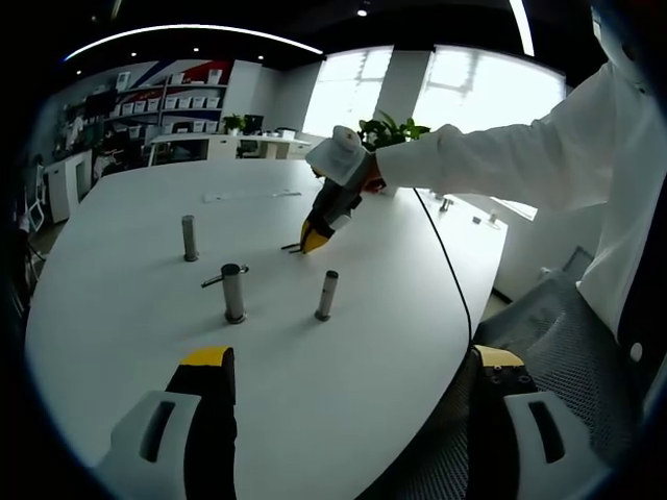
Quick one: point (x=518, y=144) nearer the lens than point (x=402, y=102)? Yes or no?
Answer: yes
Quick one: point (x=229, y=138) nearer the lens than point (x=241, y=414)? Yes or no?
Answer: no
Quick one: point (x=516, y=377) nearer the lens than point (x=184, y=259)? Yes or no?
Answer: yes
